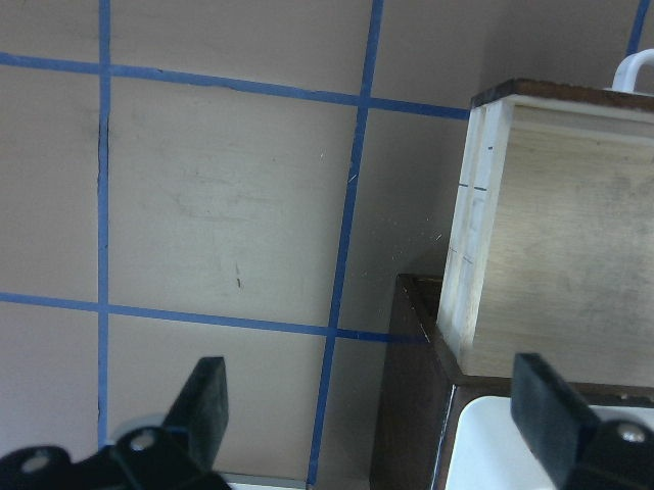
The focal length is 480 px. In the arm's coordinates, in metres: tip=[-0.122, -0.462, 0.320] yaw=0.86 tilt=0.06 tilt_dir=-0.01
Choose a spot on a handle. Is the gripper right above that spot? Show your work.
Handle: pixel (627, 70)
Spot straight below the gripper: (341, 201)
Offset right in the picture ~ 0.179 m
Offset up in the picture ~ 0.104 m
Picture right, in the arm's axes = (cos(yaw), sin(yaw)) = (cos(0.86), sin(0.86)) = (0.652, 0.758)
Picture up, in the arm's axes = (-sin(yaw), cos(yaw)) = (-0.758, 0.652)
Move = offset right * picture right + offset up * picture up = 0.179 * (0.652, 0.758) + 0.104 * (-0.758, 0.652) = (0.038, 0.203) m
Goal = tip + move = (-0.122, -0.462) + (0.038, 0.203) = (-0.084, -0.259) m
Length of the move = sqrt(0.038**2 + 0.203**2) = 0.207 m
Lined up (within 0.02 m)? 0.207 >= 0.02, so no
